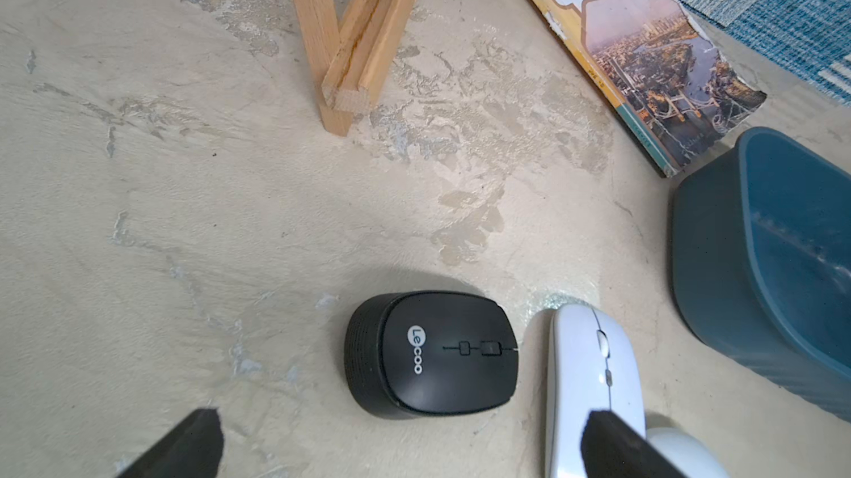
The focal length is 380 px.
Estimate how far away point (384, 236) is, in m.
0.229
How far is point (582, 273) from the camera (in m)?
0.263
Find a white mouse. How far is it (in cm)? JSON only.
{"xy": [592, 373], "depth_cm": 21.0}
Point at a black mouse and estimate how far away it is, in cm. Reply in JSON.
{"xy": [430, 343], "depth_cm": 18.3}
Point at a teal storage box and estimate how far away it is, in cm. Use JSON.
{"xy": [819, 286], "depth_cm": 32.7}
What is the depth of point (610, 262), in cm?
27.4
